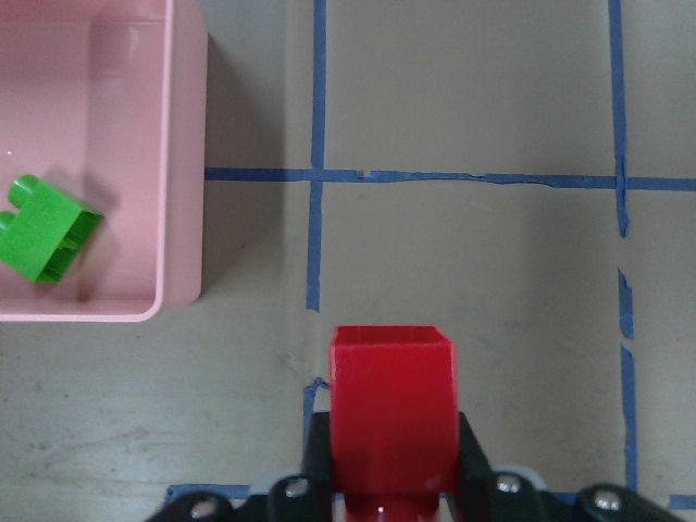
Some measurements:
Q1. Distance of the surface at <210, 500> from the lens (centimeters)? A rough figure will do. Digits only.
A1. 10

Q2. Judging from the image, how far is the surface at <536, 98> from the surface at <210, 500> (centimeters)? A rough figure will do. Digits only.
A2. 39

Q3. Depth to the surface at <536, 98>, please. [centimeters] A rough figure will do. Digits only.
A3. 40

Q4. Less than 20 cm between the lens and the surface at <629, 257>?
A4. no

Q5. Find out if the surface at <29, 94> is farther than 98 cm from the camera
A5. no

Q6. What is the distance between the camera and the surface at <651, 46> (centimeters)? A rough figure will do. Digits only.
A6. 40

Q7. Give the 3D distance separating the surface at <29, 94> and the surface at <531, 196>. [centimeters] A rough figure will do. Digits only.
A7. 40

